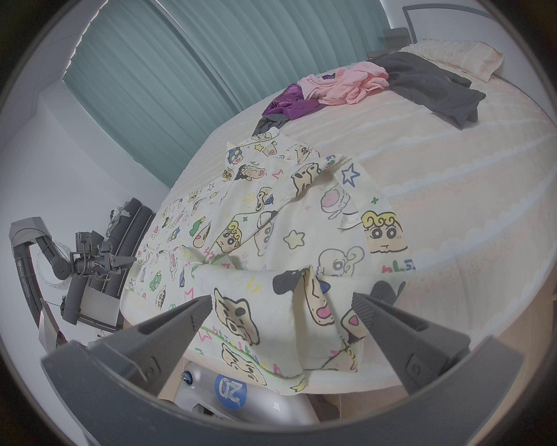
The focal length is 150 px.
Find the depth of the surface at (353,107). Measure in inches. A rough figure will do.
Looks like 11 inches.
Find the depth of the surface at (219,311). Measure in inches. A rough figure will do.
Looks like 4 inches.
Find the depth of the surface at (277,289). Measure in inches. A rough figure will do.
Looks like 3 inches.
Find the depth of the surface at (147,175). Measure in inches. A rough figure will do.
Looks like 64 inches.
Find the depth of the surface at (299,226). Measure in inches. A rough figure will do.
Looks like 6 inches.
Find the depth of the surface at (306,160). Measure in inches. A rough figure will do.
Looks like 8 inches.
